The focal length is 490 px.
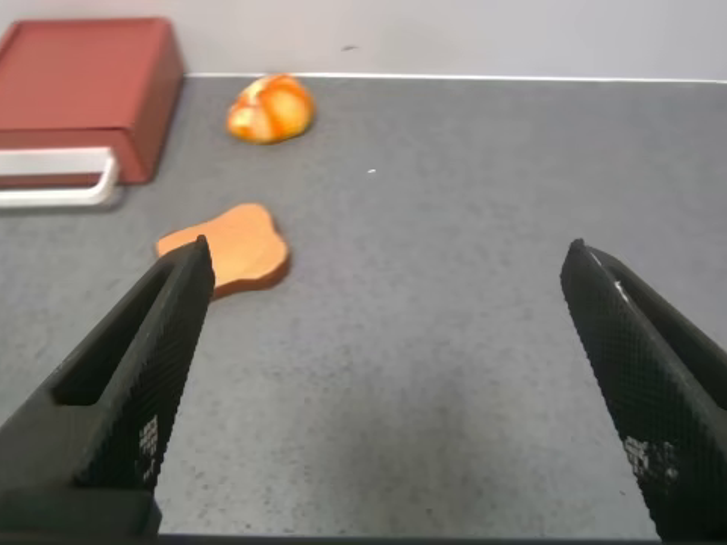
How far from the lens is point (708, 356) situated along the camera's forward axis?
87mm

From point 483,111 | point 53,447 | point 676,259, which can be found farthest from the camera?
point 483,111

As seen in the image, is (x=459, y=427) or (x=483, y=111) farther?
(x=483, y=111)

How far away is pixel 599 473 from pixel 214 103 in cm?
58.1

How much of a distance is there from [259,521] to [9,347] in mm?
276

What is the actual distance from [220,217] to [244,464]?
23.7 centimetres

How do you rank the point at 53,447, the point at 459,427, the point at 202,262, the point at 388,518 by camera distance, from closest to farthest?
the point at 53,447
the point at 202,262
the point at 388,518
the point at 459,427

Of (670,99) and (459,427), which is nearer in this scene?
(459,427)

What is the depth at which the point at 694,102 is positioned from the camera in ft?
2.107

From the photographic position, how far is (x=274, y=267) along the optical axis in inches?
17.76

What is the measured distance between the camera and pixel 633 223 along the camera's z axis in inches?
20.49

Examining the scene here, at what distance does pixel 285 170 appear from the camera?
1.829 feet

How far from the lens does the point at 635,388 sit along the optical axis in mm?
94

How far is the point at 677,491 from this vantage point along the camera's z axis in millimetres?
81

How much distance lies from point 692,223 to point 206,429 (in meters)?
0.520

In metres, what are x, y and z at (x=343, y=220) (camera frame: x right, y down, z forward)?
(-0.022, -0.054, 0.516)

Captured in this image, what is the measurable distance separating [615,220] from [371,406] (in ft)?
1.077

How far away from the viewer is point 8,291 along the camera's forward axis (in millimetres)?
460

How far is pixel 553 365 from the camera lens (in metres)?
0.424

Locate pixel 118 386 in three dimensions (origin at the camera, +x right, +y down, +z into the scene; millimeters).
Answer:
(-38, 18, 76)

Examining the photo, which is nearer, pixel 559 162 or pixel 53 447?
pixel 53 447

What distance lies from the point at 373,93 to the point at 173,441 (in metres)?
0.480

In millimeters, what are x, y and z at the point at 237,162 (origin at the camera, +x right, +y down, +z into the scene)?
(-146, -127, 565)
